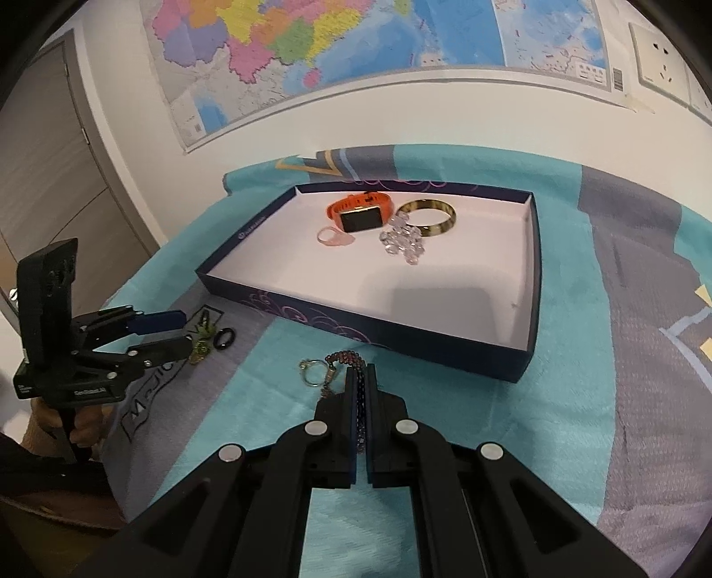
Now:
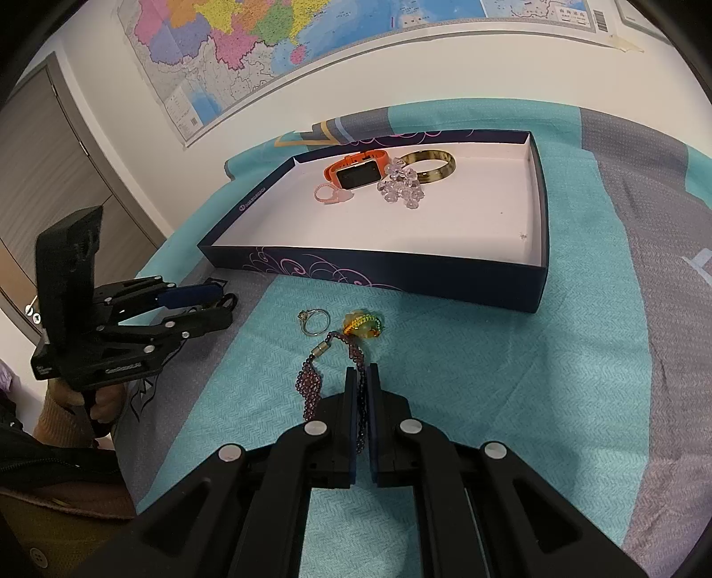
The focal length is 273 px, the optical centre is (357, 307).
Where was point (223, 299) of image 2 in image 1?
[220, 333]
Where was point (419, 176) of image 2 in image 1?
[421, 231]
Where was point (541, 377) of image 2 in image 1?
[515, 440]
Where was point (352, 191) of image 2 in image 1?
[353, 235]
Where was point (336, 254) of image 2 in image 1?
[341, 314]
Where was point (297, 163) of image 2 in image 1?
[299, 193]
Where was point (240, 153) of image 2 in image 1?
[240, 168]
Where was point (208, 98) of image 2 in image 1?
[215, 108]
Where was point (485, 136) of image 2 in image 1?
[488, 193]
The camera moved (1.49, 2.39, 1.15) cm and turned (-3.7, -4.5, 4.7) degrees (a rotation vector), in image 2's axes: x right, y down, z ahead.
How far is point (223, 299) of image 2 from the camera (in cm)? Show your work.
In image 1: (220, 333)
Lens distortion: too large to triangulate
Estimated depth ~ 21.7 cm
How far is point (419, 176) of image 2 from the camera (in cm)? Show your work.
In image 1: (421, 231)
Lens distortion: too large to triangulate
Estimated depth ~ 21.3 cm
